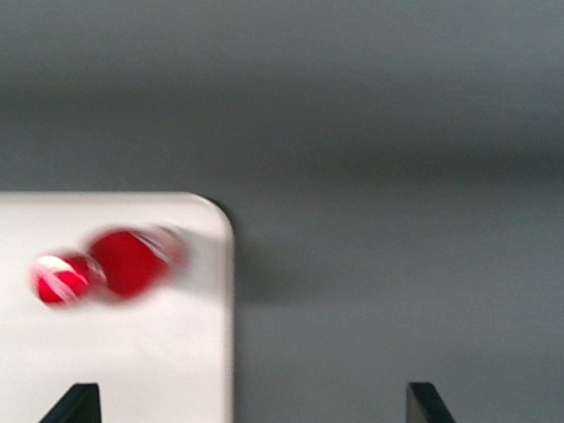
Input: In terms of distance from the camera, does the surface at x=269, y=420 exceed the surface at x=137, y=246?
Output: Yes
Input: Give me the depth of the surface at x=329, y=285. Reply in plain English.
Output: Looks like 16.8 in.
Input: Estimate the distance between the camera and the surface at x=531, y=207. Reply in plain English.
Output: It's about 16.6 in away.
